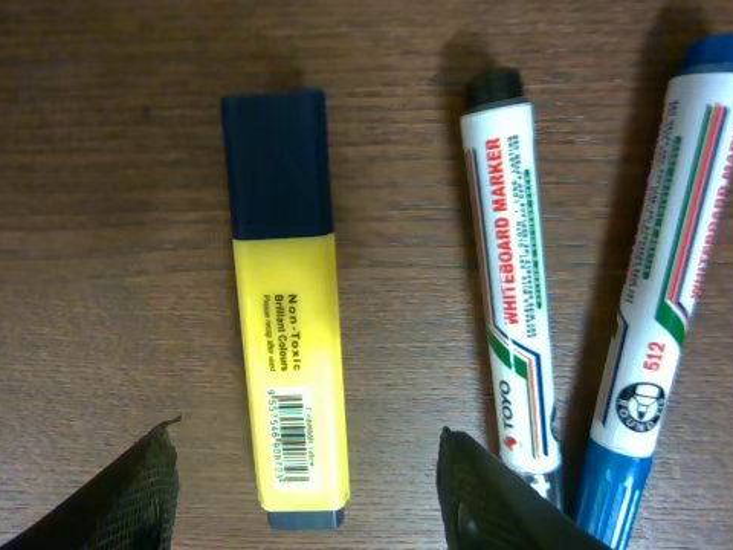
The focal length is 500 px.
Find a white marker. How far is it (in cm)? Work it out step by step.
Position in the image: (495, 122)
Edge pixels: (483, 291), (545, 286)
Size in the image = sqrt((545 - 483)^2 + (291 - 286)^2) = 62 px
Physical size ≈ 1.4 cm
Distance = focal length * physical size / size in the image = 500 * 1.4 / 62 = 11.3 cm
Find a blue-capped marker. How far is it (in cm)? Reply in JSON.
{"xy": [713, 84], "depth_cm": 10.8}
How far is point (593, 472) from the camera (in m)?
0.132
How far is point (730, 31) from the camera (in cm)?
12.0
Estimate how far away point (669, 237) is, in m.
0.115
